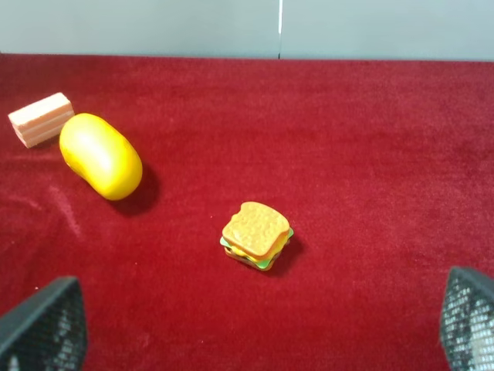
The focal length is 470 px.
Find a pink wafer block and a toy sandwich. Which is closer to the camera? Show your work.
Pink wafer block: at (40, 119), depth ≈ 53.3 cm
Toy sandwich: at (257, 233), depth ≈ 42.6 cm
Depths: 42.6 < 53.3
Answer: toy sandwich
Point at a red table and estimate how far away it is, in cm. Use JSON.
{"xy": [371, 154], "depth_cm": 53.1}
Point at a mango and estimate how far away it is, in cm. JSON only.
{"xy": [101, 154], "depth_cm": 46.3}
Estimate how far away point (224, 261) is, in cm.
43.9
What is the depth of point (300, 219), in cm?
47.2
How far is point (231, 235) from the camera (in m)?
0.425
